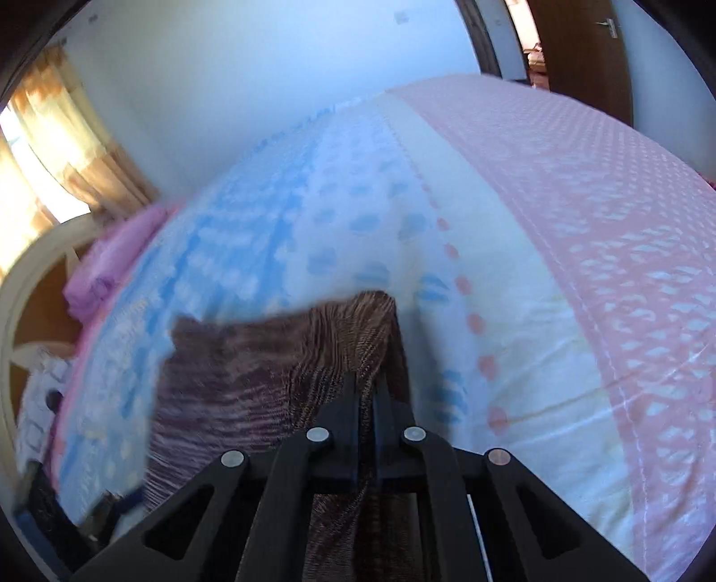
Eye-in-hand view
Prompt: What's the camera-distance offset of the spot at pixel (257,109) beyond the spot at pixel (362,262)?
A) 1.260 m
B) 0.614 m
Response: A

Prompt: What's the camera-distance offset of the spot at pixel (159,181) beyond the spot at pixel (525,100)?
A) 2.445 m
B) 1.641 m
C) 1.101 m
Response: C

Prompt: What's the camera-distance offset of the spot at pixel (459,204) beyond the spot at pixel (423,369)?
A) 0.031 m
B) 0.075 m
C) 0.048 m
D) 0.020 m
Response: B

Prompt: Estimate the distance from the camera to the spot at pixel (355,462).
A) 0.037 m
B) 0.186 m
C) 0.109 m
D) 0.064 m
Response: D

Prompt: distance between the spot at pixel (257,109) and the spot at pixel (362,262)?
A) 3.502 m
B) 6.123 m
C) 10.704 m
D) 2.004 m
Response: D

